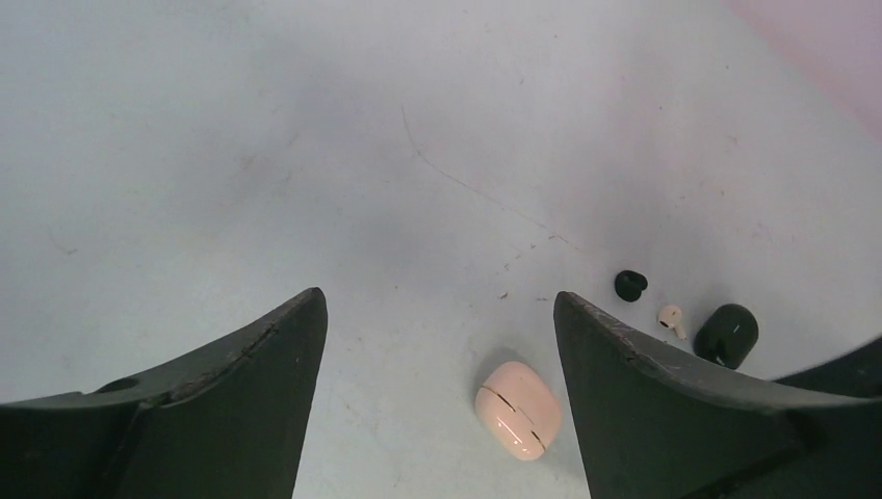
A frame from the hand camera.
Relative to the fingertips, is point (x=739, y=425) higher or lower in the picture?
In the picture, point (x=739, y=425) appears lower than the fingertips.
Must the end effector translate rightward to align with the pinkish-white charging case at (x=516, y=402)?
Yes
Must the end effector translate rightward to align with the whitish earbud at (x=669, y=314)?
Yes
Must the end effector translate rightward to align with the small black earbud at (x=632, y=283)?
Yes
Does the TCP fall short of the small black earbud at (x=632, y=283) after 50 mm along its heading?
Yes
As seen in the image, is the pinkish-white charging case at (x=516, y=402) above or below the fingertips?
The pinkish-white charging case at (x=516, y=402) appears below the fingertips in the image.
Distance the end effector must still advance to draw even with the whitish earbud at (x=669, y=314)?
I'd say 10.0 cm.
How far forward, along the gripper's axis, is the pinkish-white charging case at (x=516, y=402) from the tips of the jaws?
Approximately 1.3 cm.
